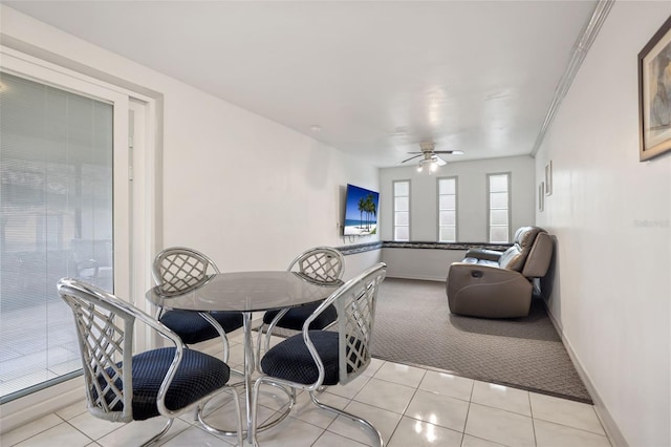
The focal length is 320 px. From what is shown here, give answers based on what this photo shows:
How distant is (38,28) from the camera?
1.94 meters

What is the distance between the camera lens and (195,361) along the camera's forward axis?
1.54 metres

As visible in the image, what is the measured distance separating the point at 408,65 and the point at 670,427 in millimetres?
2450

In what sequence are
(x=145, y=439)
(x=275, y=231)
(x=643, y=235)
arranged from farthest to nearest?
(x=275, y=231) > (x=145, y=439) > (x=643, y=235)

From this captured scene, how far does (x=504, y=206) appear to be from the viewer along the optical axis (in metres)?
6.14

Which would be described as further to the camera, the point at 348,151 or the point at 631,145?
the point at 348,151

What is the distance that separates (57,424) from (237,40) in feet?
8.63

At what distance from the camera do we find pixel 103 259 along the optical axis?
2338 millimetres

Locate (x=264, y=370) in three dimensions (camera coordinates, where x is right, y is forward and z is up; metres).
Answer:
(-0.35, 1.61, -0.73)

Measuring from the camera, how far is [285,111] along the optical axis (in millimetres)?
3551

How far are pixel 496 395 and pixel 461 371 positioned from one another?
35cm

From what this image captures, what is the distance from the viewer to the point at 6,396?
1881 millimetres

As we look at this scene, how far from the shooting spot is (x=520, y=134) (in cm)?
451

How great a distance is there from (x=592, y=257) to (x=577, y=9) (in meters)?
1.47

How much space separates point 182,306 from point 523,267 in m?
3.65

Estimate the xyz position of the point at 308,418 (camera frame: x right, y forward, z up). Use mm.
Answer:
(-163, 1961, -1184)

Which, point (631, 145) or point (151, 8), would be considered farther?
point (151, 8)

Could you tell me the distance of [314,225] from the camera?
473 cm

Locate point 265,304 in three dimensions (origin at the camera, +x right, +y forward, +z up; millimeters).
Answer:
(-333, 1537, -388)

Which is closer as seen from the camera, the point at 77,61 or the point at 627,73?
the point at 627,73

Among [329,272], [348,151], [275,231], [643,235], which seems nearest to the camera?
[643,235]

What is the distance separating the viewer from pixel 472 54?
2.32 metres

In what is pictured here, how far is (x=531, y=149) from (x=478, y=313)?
10.5 ft
